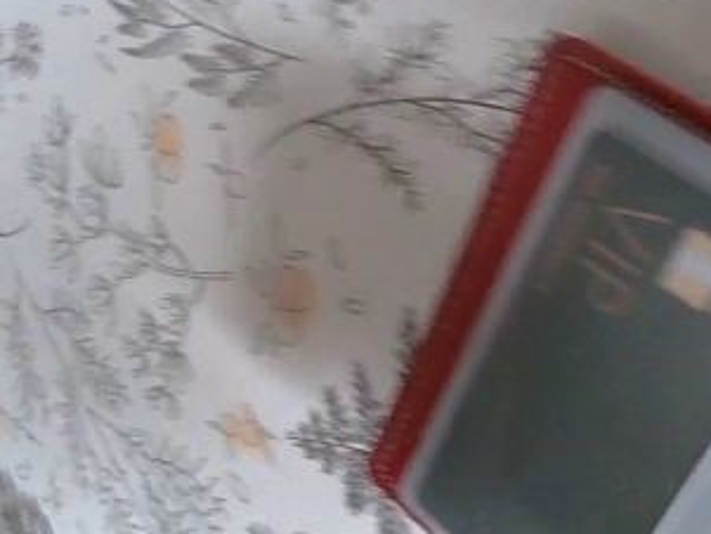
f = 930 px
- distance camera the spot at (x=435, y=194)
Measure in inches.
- I'd say 7.3in.
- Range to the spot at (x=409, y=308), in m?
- Somewhere near 0.195m.
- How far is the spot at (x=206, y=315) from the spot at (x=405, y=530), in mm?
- 78mm
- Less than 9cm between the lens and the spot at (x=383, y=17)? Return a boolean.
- false
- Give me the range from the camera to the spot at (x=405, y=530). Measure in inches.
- The spot at (x=405, y=530) sits about 8.1in away.
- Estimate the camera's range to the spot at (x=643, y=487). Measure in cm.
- It's 15.1cm away.
